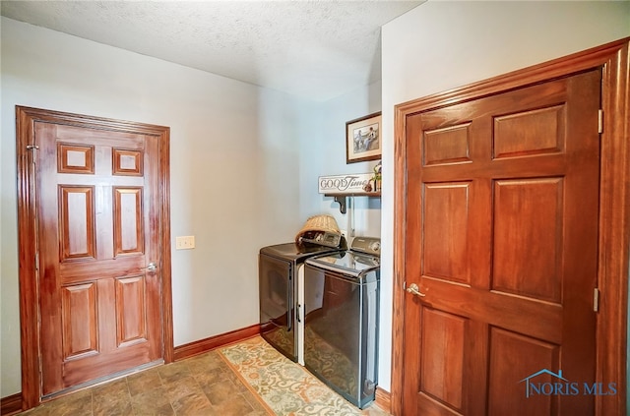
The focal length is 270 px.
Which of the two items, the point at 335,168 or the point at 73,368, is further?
the point at 335,168

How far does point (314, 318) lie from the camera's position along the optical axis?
2.23m

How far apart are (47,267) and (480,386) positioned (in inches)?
114

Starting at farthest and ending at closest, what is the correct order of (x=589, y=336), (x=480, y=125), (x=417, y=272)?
(x=417, y=272) > (x=480, y=125) > (x=589, y=336)

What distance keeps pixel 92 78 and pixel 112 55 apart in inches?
9.7

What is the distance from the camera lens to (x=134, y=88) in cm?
221

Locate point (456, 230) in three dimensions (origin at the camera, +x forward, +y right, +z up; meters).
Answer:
(1.51, 0.80, -0.13)

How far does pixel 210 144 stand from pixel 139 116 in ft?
1.93

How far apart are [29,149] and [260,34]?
5.83 ft

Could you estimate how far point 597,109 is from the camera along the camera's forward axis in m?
1.08

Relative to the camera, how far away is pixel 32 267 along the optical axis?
72.9 inches

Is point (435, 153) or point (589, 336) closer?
point (589, 336)

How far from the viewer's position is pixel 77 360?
6.65 ft

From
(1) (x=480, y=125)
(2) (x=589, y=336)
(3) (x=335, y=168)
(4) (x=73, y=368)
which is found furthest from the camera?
(3) (x=335, y=168)

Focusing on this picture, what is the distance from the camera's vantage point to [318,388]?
208cm

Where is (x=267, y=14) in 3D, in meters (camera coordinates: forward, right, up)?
(1.72, -0.31, 1.24)

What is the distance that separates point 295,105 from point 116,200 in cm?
205

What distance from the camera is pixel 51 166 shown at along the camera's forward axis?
1.93 m

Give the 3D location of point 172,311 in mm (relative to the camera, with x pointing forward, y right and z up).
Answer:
(2400, -1272, -924)

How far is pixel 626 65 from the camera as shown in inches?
39.6

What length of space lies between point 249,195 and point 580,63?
253 cm

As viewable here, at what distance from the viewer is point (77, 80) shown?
1988 mm

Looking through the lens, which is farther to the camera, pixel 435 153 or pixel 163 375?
pixel 163 375
